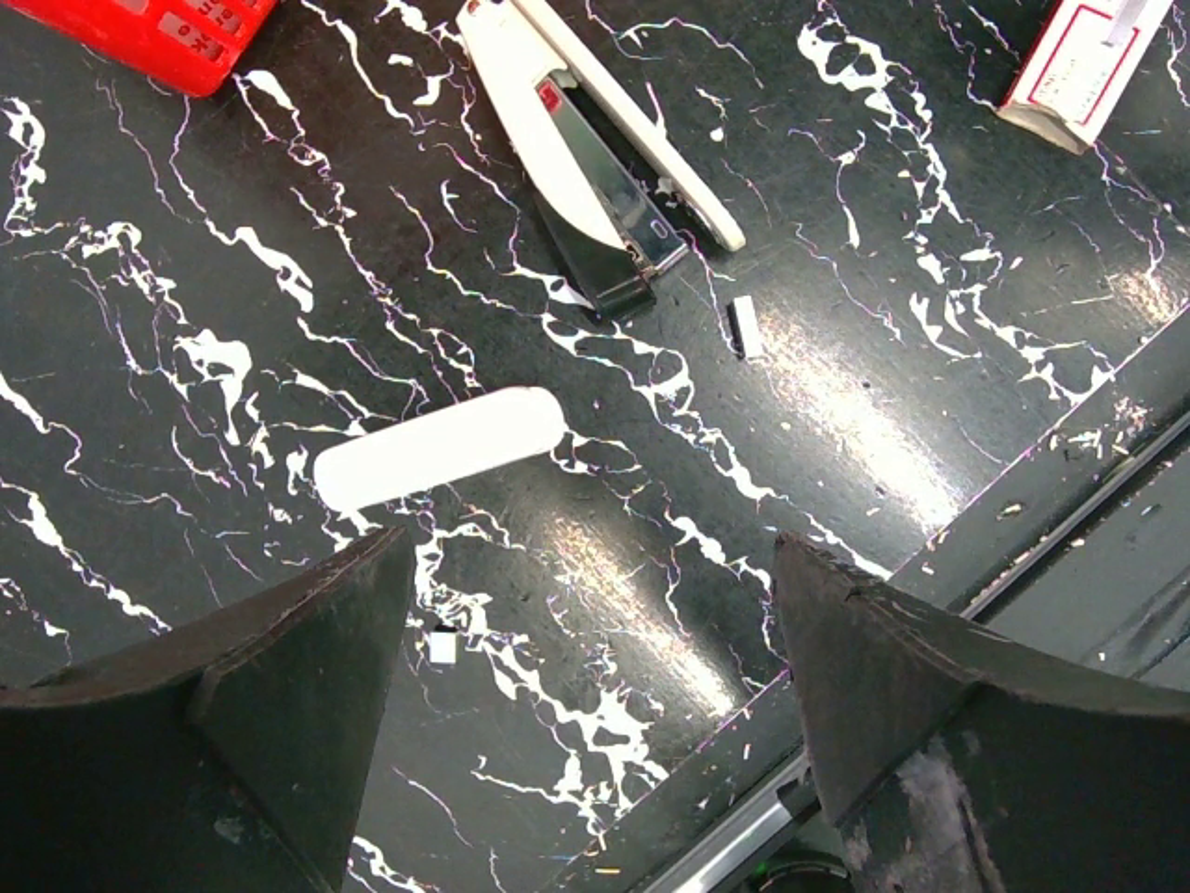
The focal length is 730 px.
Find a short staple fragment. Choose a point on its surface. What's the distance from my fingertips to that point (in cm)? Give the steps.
Where the fingertips would meet: pixel (588, 547), depth ≈ 14.9 cm
Short staple fragment: pixel (744, 326), depth ≈ 31.9 cm
Ahead = object depth - fingertip depth = 31.9 - 14.9 = 17.0 cm
Right of the fingertips ≈ 6.7 cm
Down from the fingertips ≈ -7.5 cm
Straight-line distance = sqrt(ahead^2 + right^2 + down^2) = sqrt(17.0^2 + 6.7^2 + (-7.5)^2) = 19.8 cm
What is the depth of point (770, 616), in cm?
33.0
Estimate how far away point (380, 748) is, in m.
0.349
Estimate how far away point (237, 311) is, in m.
0.345
